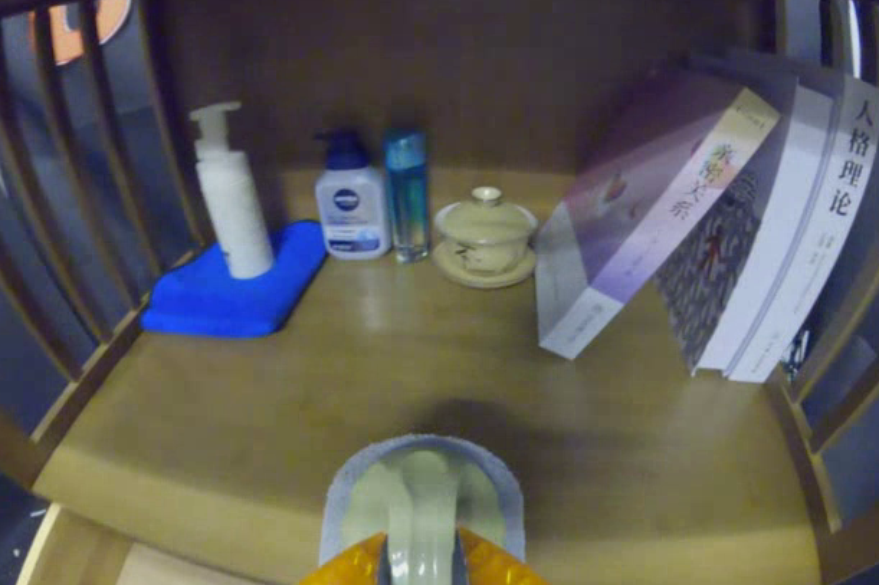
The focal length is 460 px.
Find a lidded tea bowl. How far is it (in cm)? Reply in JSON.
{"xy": [485, 236], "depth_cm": 34.3}
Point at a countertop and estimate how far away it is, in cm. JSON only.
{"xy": [645, 475], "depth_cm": 24.2}
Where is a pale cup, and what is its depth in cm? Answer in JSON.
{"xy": [422, 535], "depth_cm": 13.4}
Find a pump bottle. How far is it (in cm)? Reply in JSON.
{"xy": [232, 196], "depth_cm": 34.1}
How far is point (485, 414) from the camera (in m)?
0.29
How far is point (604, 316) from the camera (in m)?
0.28
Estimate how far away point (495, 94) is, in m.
0.31
